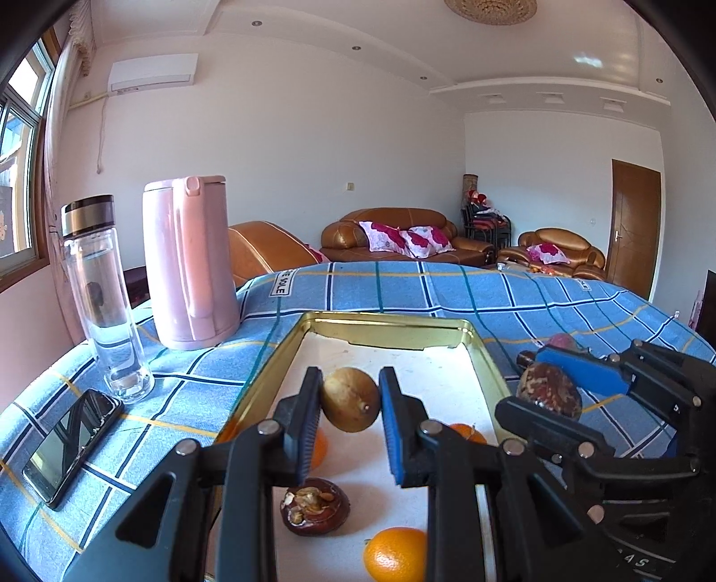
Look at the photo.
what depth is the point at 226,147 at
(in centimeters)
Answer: around 189.6 cm
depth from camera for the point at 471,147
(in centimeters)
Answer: around 377.9 cm
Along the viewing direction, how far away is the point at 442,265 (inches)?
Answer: around 18.2 in
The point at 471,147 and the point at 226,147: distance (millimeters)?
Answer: around 3905 mm
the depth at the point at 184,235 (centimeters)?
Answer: around 23.5 cm
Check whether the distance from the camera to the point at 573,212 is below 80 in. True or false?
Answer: false
